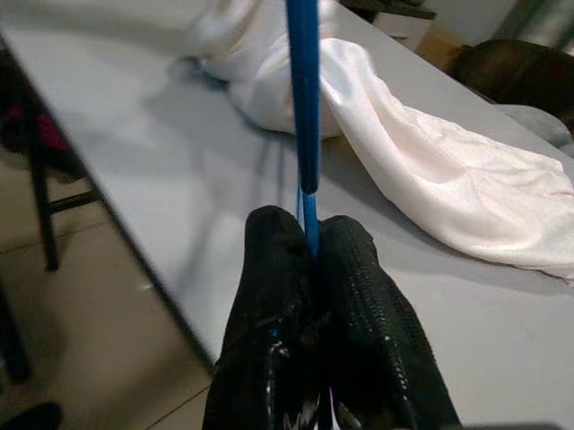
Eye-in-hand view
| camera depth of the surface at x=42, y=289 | 80.4 centimetres |
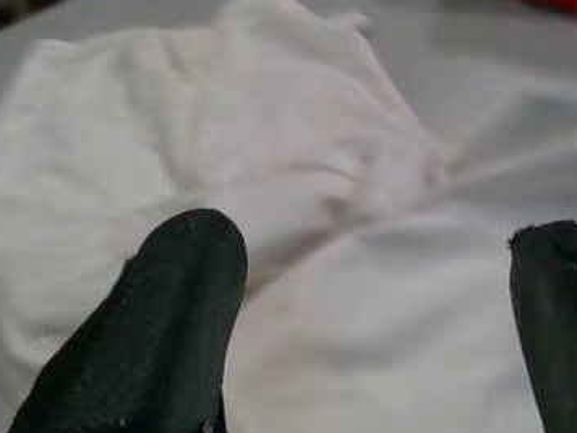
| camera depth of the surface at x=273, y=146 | 35.3 centimetres |
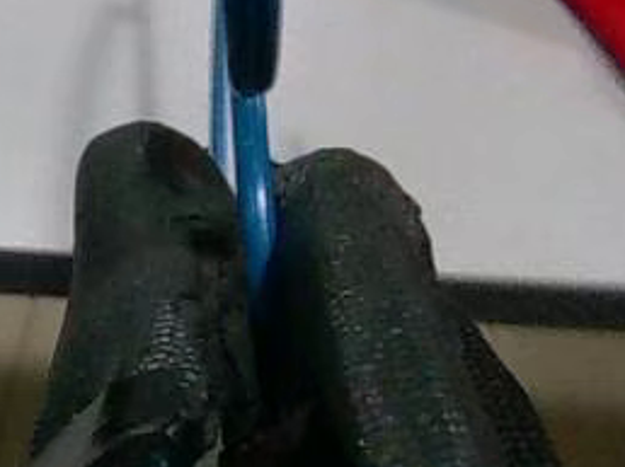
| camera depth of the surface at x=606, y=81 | 31.6 centimetres |
